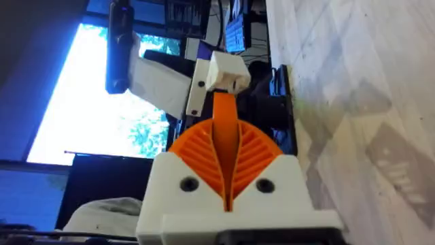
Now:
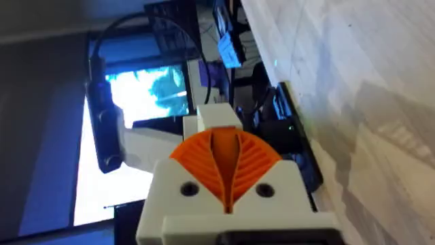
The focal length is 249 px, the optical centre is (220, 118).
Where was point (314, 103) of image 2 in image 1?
[310, 88]
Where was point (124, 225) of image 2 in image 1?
[82, 176]
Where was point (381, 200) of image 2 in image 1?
[345, 170]
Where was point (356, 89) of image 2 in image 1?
[353, 72]
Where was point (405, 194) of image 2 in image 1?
[368, 163]
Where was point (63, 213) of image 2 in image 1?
[20, 145]
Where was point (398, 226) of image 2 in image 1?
[353, 192]
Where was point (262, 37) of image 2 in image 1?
[277, 23]
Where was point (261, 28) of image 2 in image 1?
[278, 13]
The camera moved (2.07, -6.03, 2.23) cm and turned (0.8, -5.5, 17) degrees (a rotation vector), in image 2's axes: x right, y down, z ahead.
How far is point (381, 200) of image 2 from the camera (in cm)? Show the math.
Match in image 1: (345, 170)
Lens distortion: small
Corrected for the turn = (345, 170) rotated by (-0.8, 5.5, -17) degrees = (388, 132)
Shift in y = 132 - 200 = -68 px
Pixels from centre = 132 - 118 = 14 px
Depth = (focal length × move down - pixels from centre × move ahead) / shift = (249 × (-6.03) - 14 × 2.23) / (-68) = (-1501.47 - 31.22) / (-68) = -1532.69 / (-68) = 22.5 cm
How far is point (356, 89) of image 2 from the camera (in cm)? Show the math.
Match in image 1: (353, 72)
Lens distortion: small
Corrected for the turn = (353, 72) rotated by (-0.8, 5.5, -17) degrees = (364, 31)
Shift in y = 31 - 89 = -58 px
Pixels from centre = 31 - 118 = -87 px
Depth = (focal length × move down - pixels from centre × move ahead) / shift = (249 × (-6.03) - (-87) × 2.23) / (-58) = (-1501.47 - (-194.01)) / (-58) = -1307.46 / (-58) = 22.5 cm
